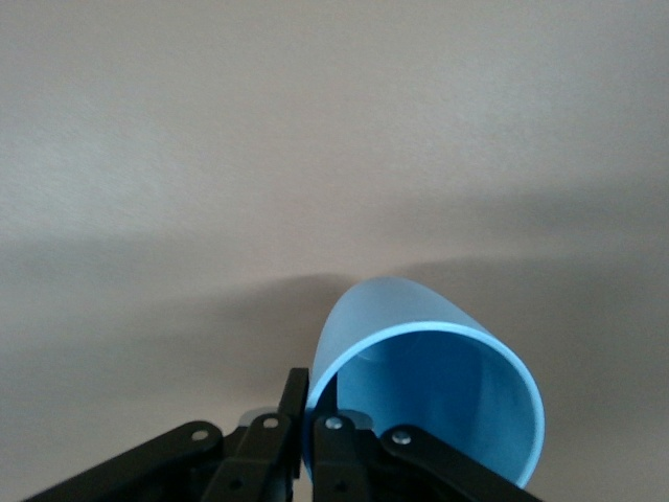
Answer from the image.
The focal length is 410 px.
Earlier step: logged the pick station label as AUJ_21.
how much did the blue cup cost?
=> Can't tell the cup's price from a photo.
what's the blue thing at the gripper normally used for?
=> holding drinks
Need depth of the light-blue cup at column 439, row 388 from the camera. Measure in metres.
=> 0.202 m
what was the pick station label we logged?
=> It was AUJ_21
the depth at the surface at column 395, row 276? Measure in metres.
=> 0.276 m
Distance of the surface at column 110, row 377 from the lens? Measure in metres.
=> 0.277 m
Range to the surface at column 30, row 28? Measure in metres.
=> 0.241 m
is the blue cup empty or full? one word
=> Empty
